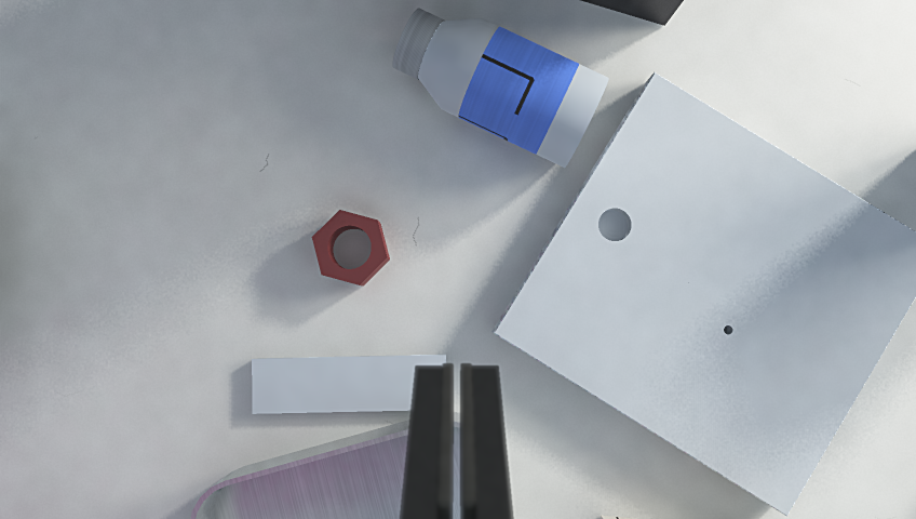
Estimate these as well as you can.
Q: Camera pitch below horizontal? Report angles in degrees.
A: 87
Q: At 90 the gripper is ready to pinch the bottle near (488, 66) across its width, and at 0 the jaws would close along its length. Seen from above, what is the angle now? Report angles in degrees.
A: 25
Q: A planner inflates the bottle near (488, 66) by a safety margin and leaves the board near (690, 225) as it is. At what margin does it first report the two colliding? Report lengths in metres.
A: 0.012
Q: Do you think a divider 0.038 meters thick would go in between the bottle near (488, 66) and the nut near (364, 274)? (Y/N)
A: Y.
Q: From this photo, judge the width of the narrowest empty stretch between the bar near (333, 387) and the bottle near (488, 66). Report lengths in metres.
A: 0.105
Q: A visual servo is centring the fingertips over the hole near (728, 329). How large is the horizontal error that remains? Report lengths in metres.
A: 0.127
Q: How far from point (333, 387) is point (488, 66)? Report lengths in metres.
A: 0.167
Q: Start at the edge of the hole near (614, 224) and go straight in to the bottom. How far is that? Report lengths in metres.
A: 0.008
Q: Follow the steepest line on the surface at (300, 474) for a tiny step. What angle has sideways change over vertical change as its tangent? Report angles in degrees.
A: 90
